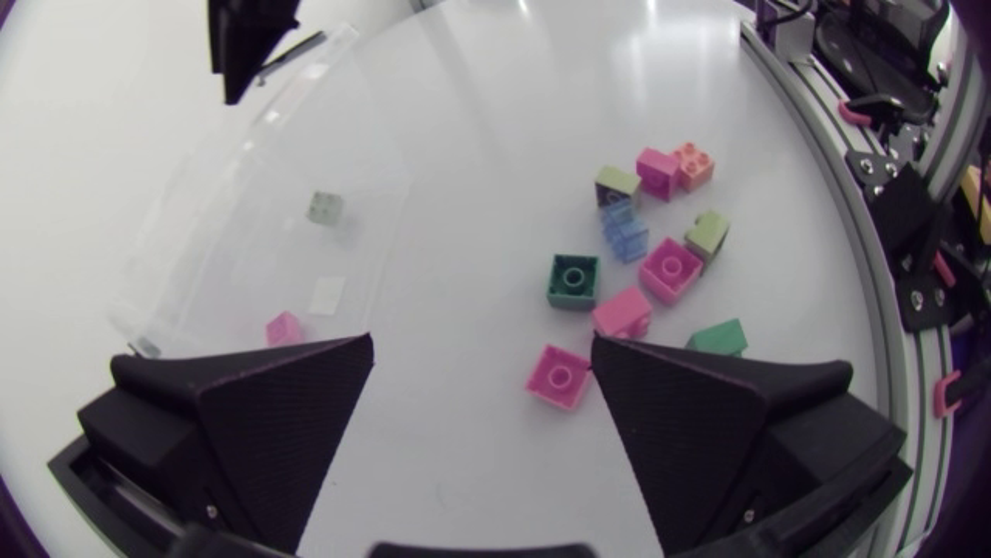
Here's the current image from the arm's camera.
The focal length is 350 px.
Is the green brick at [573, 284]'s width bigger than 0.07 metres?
No
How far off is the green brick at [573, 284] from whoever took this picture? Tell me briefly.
Looks like 0.232 metres.
